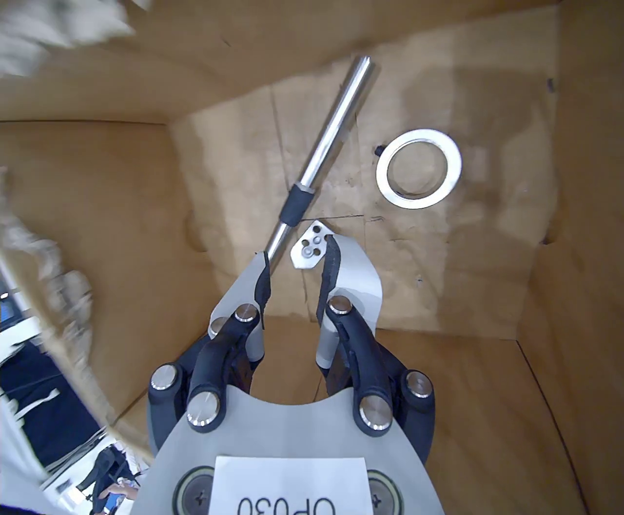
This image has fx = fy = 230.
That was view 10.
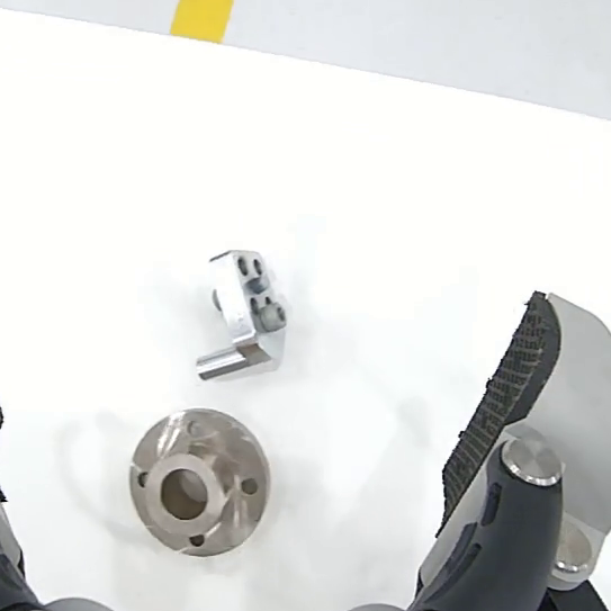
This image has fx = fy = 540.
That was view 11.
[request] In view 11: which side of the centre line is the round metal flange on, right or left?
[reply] Left.
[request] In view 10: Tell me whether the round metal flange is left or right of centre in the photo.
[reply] Right.
